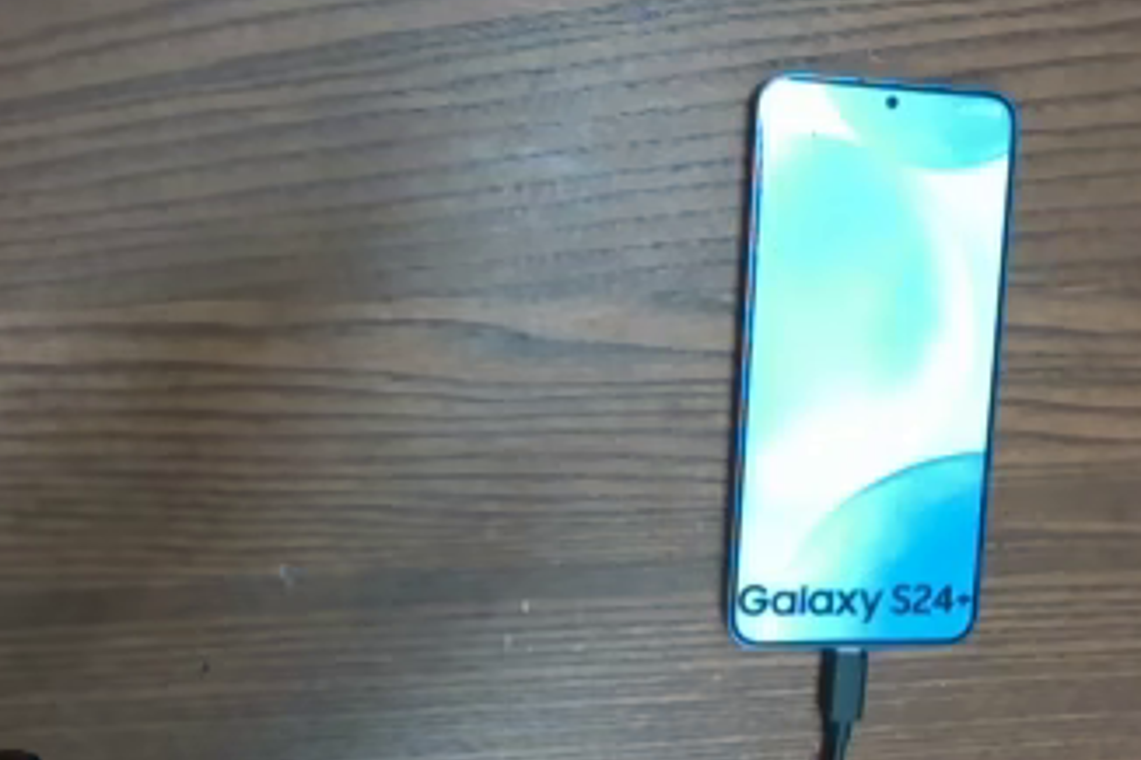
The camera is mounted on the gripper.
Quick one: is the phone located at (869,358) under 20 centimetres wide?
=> yes
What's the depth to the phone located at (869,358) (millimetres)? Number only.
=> 318
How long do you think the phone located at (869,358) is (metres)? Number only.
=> 0.16
